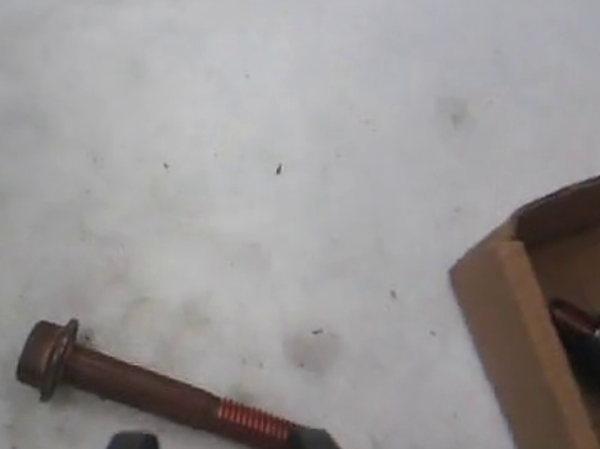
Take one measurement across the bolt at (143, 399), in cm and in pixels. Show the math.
Actual size ~ 5.7 cm
Endpoints: (26, 344), (241, 445)
Size in the image = sqrt((241 - 26)**2 + (445 - 344)**2) = 238 px
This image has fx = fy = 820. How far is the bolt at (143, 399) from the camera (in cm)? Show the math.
Distance = focal length * actual size / size in the image = 820 * 5.7 / 238 = 19.6 cm
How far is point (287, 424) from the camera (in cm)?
19.4
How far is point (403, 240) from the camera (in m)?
0.21
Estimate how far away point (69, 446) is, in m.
0.20
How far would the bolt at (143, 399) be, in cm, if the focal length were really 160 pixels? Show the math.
Distance = focal length * actual size / size in the image = 160 * 5.7 / 238 = 3.8 cm
